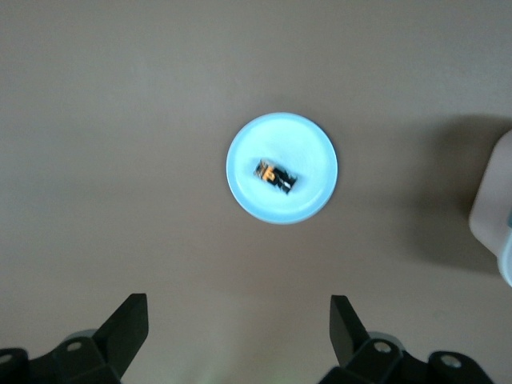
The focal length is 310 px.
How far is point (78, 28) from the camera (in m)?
0.519
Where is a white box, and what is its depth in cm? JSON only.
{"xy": [492, 208], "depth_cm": 43.5}
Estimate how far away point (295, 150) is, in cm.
51.8
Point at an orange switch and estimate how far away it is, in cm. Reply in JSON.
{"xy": [274, 175], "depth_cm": 50.0}
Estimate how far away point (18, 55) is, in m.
0.547
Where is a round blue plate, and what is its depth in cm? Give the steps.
Location: (312, 144)
Edge pixels: (226, 168), (338, 168)
Size in the image = 338 - 226 = 112 px
True size ≈ 18.7 cm
Distance = focal length · true size / size in the image = 310 · 18.7 / 112 = 51.8 cm
